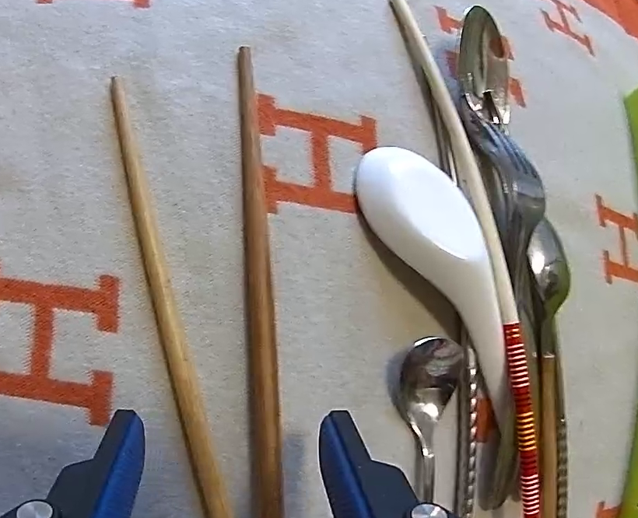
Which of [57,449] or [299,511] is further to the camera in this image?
[299,511]

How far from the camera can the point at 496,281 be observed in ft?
0.545

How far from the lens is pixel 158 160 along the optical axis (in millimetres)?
146

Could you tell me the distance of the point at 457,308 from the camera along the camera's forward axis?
161 mm

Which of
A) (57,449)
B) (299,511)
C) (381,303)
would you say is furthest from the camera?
(381,303)

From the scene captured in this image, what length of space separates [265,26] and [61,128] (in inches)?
3.43

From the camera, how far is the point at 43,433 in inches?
4.59

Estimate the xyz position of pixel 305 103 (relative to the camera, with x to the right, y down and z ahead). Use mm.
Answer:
(-3, -57, 169)

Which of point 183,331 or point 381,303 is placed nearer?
point 183,331

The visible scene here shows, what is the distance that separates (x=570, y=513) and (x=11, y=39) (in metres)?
0.306

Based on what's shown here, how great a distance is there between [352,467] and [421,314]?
8.0 cm

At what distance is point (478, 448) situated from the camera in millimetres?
165

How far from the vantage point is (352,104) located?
17.6 centimetres

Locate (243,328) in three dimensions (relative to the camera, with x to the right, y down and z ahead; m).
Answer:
(-0.023, 0.021, 0.144)

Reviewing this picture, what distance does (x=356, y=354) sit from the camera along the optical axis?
0.509ft

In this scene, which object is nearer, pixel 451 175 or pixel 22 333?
pixel 22 333

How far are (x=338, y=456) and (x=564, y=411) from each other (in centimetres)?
12.7

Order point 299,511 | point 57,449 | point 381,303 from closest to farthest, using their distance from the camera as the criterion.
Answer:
1. point 57,449
2. point 299,511
3. point 381,303

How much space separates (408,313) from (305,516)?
76mm

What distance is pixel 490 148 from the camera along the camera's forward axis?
179 millimetres

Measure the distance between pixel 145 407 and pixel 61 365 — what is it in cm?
2.9

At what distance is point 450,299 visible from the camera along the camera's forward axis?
0.159 m

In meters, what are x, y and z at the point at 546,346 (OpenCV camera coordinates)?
(0.095, 0.033, 0.179)
